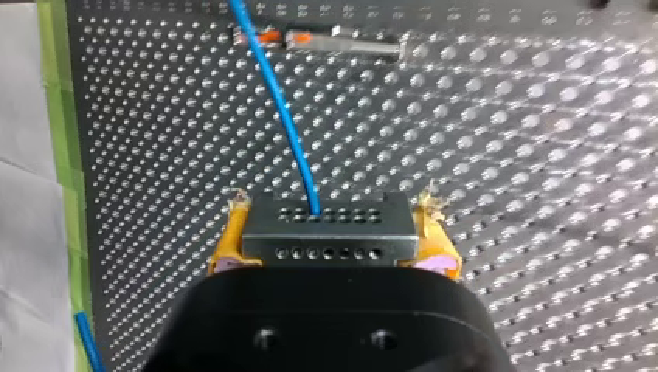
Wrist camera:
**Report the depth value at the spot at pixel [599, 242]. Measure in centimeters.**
31.1

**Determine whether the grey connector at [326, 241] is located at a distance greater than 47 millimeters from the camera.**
yes

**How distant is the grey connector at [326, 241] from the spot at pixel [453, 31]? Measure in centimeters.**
26.0

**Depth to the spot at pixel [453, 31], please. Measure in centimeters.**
32.0

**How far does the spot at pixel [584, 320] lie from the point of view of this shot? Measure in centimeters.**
32.9

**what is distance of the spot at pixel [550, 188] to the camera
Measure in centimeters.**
31.6

